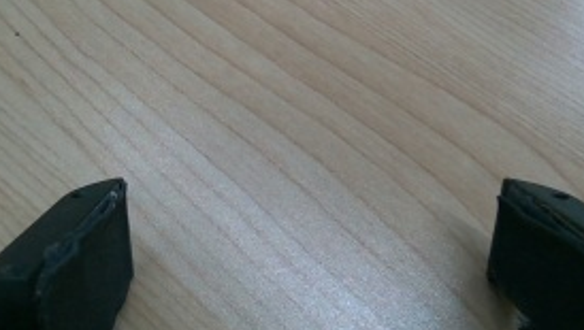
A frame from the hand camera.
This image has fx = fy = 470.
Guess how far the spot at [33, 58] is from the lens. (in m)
Estimated at 0.132 m.
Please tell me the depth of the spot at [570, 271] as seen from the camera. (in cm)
Somewhere near 7.0 cm.
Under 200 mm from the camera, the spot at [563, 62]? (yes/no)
Yes
